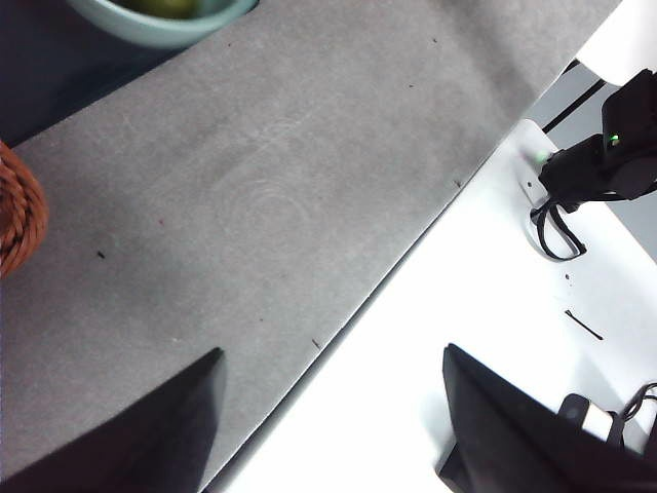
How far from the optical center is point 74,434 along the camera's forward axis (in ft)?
0.88

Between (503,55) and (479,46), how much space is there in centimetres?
3.5

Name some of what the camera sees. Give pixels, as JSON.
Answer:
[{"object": "bowl", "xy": [155, 21]}]

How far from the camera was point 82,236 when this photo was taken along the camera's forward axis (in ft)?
0.97

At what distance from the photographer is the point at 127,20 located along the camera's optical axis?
0.26 meters

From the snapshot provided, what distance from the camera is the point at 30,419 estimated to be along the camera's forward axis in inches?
10.31

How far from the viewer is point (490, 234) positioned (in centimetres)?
45.5

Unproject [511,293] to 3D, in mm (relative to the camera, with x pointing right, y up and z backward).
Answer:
(168, -44, -448)

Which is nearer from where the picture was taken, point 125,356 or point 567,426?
point 567,426

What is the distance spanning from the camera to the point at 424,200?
1.411ft

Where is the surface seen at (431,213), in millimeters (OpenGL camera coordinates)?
(88, 31, -430)

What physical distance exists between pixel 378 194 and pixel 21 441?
11.91 inches

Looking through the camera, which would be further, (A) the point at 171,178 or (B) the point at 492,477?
(A) the point at 171,178

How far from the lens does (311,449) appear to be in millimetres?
327

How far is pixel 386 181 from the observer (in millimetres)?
418

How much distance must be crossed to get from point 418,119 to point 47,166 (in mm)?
314

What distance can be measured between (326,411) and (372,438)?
42 mm

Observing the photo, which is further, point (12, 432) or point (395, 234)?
point (395, 234)
